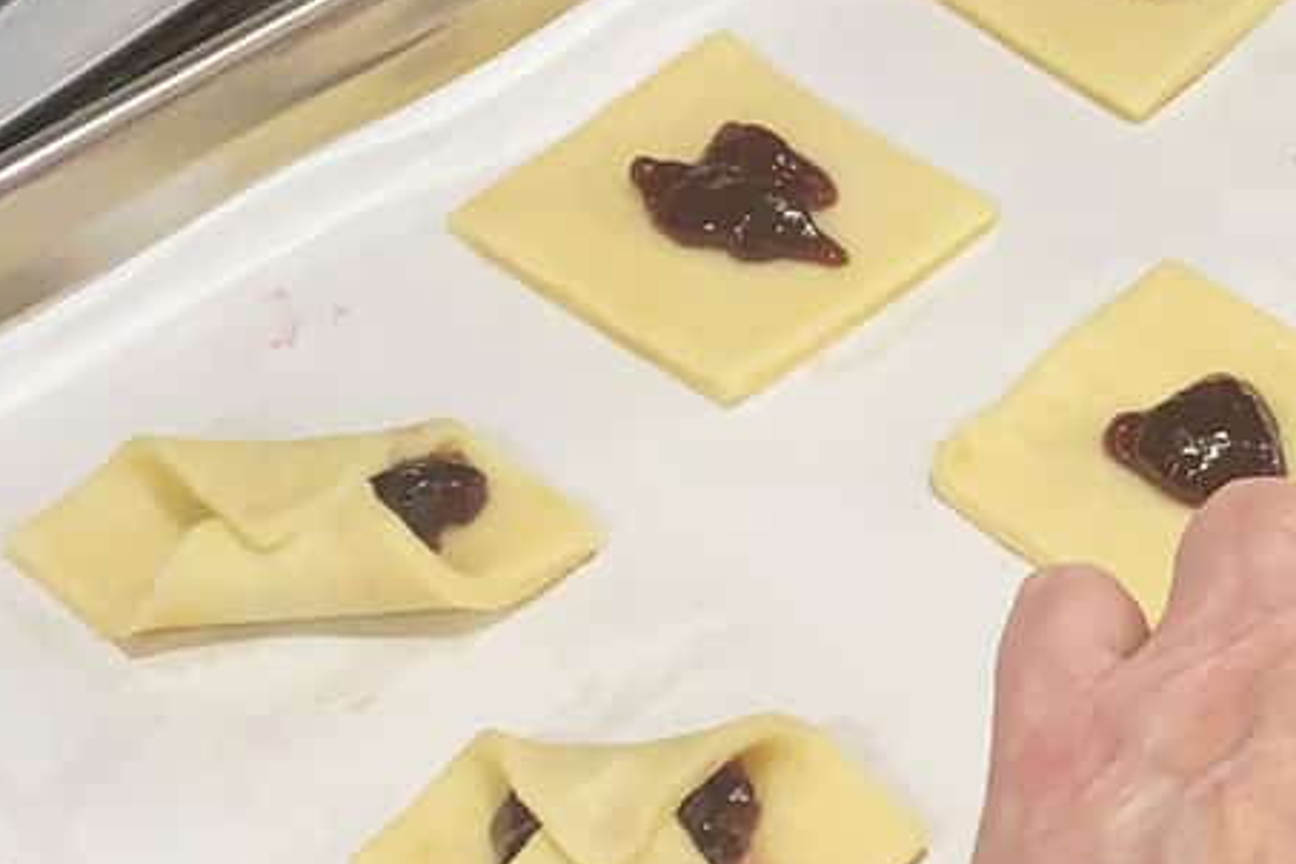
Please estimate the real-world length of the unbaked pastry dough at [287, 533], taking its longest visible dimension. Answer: approximately 0.080 metres
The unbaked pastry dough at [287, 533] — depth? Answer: approximately 0.628 metres
